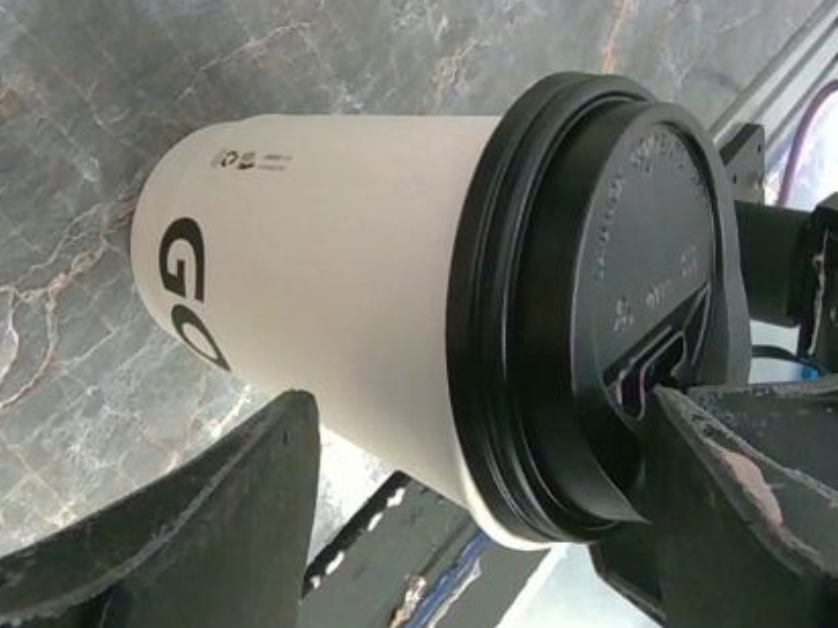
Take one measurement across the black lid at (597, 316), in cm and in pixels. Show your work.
True size: about 8.1 cm
Edge pixels: (597, 78), (597, 537)
Size in pixels = 537 - 78 = 459 px
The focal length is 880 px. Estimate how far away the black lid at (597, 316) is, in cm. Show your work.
Depth = focal length * true size / size in pixels = 880 * 8.1 / 459 = 15.5 cm
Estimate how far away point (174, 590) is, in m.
0.080
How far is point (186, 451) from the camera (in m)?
0.237
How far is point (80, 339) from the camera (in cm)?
20.5
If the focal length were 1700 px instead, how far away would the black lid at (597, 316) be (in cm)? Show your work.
Depth = focal length * true size / size in pixels = 1700 * 8.1 / 459 = 30.0 cm
